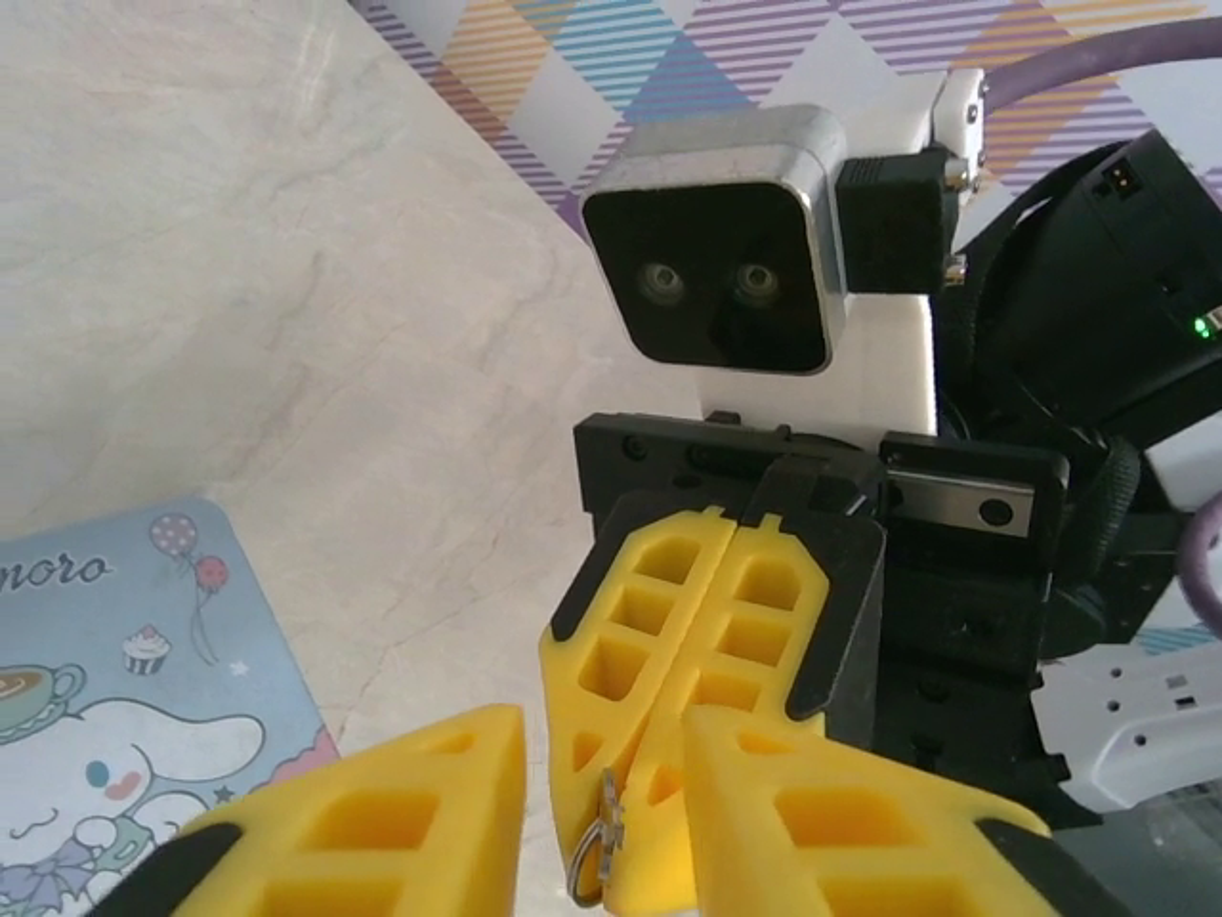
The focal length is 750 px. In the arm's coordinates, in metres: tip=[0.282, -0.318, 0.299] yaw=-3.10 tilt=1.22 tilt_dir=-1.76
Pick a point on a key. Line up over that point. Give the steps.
Key: at (608, 849)
Spot straight below the gripper: below the picture
Gap right in the picture ~ 0.011 m
Gap up in the picture ~ -0.007 m (measured in the arm's xy plane; from this camera angle, the point appears above the landing spot)
Picture right, in the arm's axes = (cos(yaw), sin(yaw)) = (cos(-3.10), sin(-3.10)) = (-0.999, -0.042)
Picture up, in the arm's axes = (-sin(yaw), cos(yaw)) = (0.042, -0.999)
Move = gap right * picture right + gap up * picture up = 0.011 * (-0.999, -0.042) + (-0.007) * (0.042, -0.999) = (-0.011, 0.007) m
New position = tip + move = (0.282, -0.318) + (-0.011, 0.007) = (0.271, -0.311) m
Length of the move = sqrt((-0.011)**2 + 0.007**2) = 0.013 m
Already lined up (within 0.02 m)? 0.013 < 0.02, so yes
